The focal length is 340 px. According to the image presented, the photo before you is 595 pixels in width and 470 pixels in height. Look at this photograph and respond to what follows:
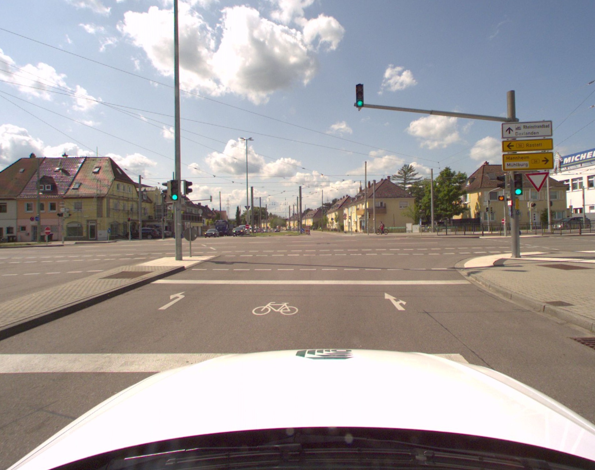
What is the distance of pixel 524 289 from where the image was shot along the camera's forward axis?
22.2 feet

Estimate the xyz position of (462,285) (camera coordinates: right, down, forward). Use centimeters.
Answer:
(396, 119, 795)

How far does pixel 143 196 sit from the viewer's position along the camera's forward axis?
202 ft

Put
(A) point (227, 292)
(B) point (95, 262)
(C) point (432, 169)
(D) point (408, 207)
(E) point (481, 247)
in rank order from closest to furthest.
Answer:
(A) point (227, 292), (B) point (95, 262), (E) point (481, 247), (C) point (432, 169), (D) point (408, 207)

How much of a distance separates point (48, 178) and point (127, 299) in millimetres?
56423

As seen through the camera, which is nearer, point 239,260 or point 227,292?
point 227,292

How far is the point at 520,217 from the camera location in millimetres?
46303

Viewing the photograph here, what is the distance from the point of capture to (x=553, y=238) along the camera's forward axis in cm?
2074

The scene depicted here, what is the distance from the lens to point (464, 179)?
1828 inches

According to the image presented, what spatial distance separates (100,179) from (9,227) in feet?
43.8

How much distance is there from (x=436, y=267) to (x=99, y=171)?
55446 mm

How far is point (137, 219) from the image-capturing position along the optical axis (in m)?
59.3

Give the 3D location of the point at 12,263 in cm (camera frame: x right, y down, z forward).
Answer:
(-1239, 121, 1586)

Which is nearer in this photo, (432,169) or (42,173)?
(432,169)

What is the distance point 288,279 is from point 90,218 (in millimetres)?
50236

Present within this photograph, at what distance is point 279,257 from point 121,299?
7680mm

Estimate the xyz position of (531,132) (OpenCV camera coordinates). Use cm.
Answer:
(872, -377, 1194)

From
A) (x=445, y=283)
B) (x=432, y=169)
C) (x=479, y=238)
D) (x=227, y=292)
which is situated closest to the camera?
(x=227, y=292)

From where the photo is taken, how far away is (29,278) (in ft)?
35.0

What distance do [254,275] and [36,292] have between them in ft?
16.3

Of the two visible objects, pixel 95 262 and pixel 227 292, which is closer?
pixel 227 292

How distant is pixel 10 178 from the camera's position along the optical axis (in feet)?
175

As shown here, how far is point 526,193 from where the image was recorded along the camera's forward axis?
46392 millimetres
